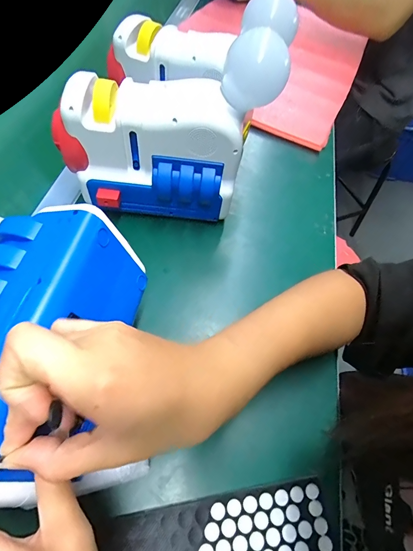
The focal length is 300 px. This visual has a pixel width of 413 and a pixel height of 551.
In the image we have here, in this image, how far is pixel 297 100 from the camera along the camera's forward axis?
54.1 centimetres

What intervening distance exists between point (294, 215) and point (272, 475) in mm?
315

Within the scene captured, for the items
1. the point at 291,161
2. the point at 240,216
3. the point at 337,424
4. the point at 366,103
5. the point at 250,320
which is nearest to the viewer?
the point at 250,320

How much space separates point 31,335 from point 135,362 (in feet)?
0.142

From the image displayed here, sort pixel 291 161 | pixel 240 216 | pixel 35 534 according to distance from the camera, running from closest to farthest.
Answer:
pixel 35 534 → pixel 240 216 → pixel 291 161

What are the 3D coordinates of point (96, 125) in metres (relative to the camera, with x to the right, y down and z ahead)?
(-0.109, -0.148, 0.295)

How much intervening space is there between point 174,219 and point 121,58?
21.3 cm

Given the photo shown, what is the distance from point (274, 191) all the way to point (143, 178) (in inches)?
7.79

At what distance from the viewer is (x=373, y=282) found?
0.266 metres

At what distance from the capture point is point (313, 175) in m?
0.469

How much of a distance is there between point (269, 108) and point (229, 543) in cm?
57.7

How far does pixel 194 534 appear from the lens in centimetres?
23.9

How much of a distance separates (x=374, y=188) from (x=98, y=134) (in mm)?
1300

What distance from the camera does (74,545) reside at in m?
0.146

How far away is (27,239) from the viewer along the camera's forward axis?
205 mm

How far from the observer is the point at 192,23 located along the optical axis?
0.669 meters

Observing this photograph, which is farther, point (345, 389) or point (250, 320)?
point (345, 389)

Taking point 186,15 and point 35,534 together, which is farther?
point 186,15

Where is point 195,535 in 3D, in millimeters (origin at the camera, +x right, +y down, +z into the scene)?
(-8, 203, 238)

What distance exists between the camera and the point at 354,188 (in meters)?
1.315

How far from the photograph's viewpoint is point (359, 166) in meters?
1.026

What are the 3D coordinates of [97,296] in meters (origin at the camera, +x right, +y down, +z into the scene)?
(-0.077, 0.015, 0.212)

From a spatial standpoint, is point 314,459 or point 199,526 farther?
point 314,459
